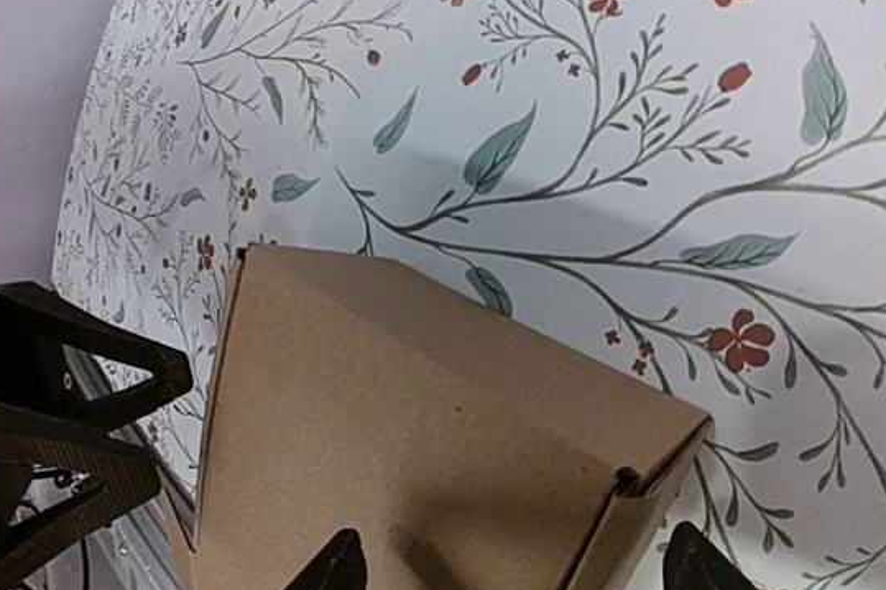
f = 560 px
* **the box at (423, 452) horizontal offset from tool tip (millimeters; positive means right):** -16
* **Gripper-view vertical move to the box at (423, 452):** up
